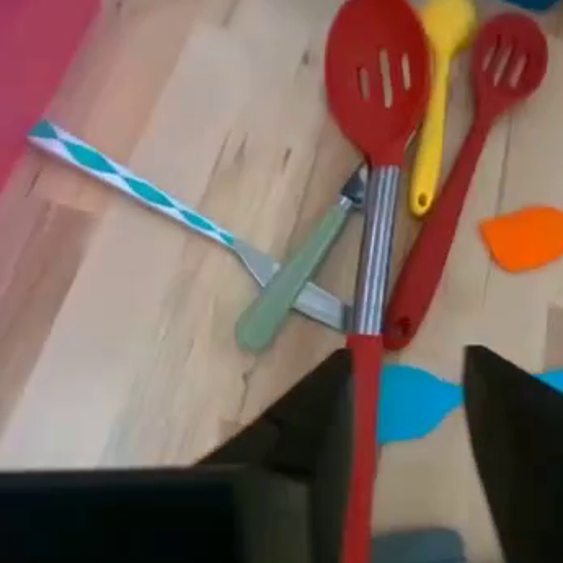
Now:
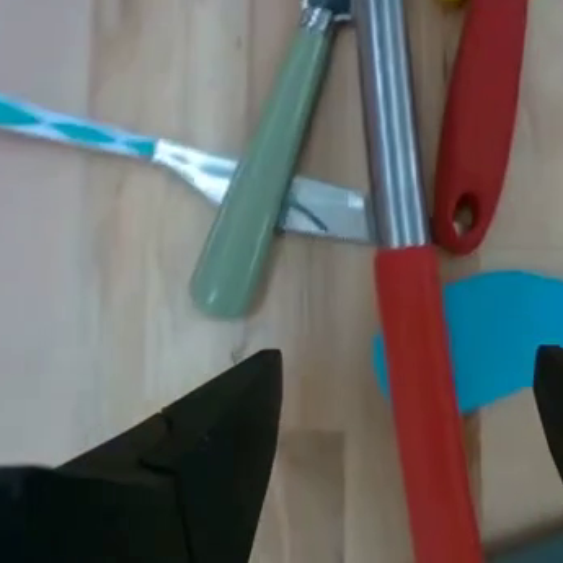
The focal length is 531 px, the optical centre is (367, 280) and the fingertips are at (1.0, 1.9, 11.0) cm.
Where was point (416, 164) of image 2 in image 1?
[383, 292]
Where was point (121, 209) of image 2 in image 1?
[200, 271]
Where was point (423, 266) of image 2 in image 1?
[375, 350]
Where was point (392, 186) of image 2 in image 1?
[367, 300]
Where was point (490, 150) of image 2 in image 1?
[421, 299]
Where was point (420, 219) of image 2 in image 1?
[378, 323]
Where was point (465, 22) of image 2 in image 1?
[422, 229]
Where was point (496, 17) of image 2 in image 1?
[439, 233]
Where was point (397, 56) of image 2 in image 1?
[386, 231]
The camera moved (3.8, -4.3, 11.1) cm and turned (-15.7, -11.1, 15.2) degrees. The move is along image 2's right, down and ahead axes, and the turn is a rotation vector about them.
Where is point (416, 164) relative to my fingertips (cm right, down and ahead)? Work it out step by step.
Match in image 1: (383, 292)
Lens distortion: small
Without the rotation = (383, 292) rotated by (15.7, 11.1, -15.2) degrees = (472, 124)
Parallax in x = 472 - 416 = 56 px
Pixels from centre = 472 - 367 = 105 px
Depth = (focal length · move right - pixels from centre · move ahead) / parallax = (531 · 3.8 - 105 · 11.1) / 56 = (2017.8 - 1165.5) / 56 = 852.3 / 56 = 15.2 cm
Right of the camera = (x - centre x) · depth / focal length = (416 - 367) · 15.2 / 531 = 1.4 cm
Down from the camera = (y - centre y) · depth / focal length = (164 - 280) · 15.2 / 531 = -3.3 cm
From the fingertips = (right, down, depth) - fingertips = (1.4, -3.3, 15.2) - (1.0, 1.9, 11.0) = (0.4, -5.2, 4.2) cm
Between the fingers? no
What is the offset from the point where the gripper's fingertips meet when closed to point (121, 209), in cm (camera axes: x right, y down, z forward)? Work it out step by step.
Match in image 1: (200, 271)
Lens distortion: small
Without the rotation = (200, 271) rotated by (15.7, 11.1, -15.2) degrees = (288, 157)
Parallax in x = 288 - 121 = 167 px
Pixels from centre = 288 - 367 = -79 px
Depth = (focal length · move right - pixels from centre · move ahead) / parallax = (531 · 3.8 - (-79) · 11.1) / 167 = (2017.8 - (-876.9)) / 167 = 2894.7 / 167 = 17.3 cm
Right of the camera = (x - centre x) · depth / focal length = (121 - 367) · 17.3 / 531 = -8.0 cm
Down from the camera = (y - centre y) · depth / focal length = (209 - 280) · 17.3 / 531 = -2.3 cm
From the fingertips = (right, down, depth) - fingertips = (-8.0, -2.3, 17.3) - (1.0, 1.9, 11.0) = (-9.0, -4.2, 6.3) cm
Between the fingers? no
